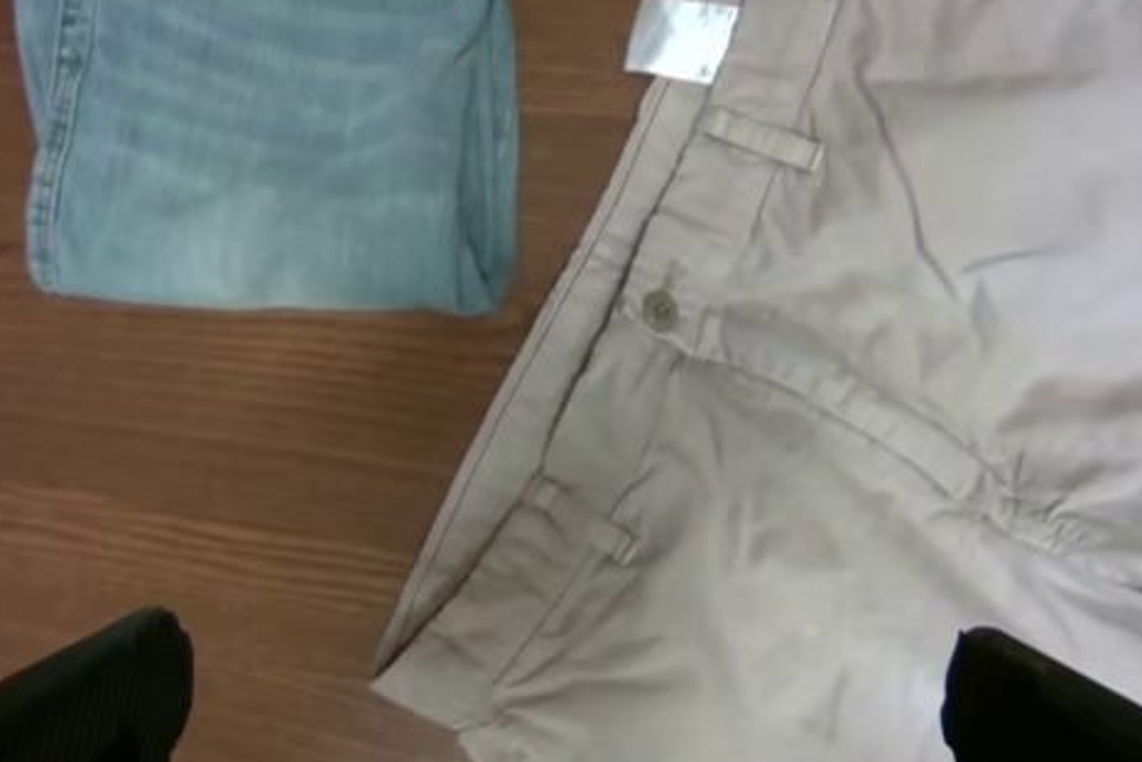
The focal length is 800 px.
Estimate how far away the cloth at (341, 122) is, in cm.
36.0
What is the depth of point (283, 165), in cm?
34.6
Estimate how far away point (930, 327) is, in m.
0.350
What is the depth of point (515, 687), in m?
0.372
